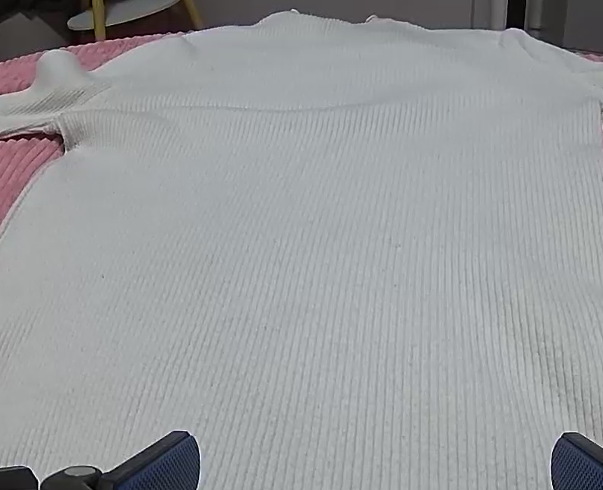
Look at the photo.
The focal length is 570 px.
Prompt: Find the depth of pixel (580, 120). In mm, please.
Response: 359 mm

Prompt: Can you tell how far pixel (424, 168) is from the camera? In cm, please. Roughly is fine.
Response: 34 cm

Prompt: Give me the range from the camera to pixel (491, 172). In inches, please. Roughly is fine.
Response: 13 in

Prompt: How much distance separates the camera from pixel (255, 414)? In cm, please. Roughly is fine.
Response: 22 cm

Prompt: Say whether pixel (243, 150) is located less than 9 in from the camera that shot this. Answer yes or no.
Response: no

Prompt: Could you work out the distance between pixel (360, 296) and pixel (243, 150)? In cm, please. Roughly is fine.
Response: 16 cm

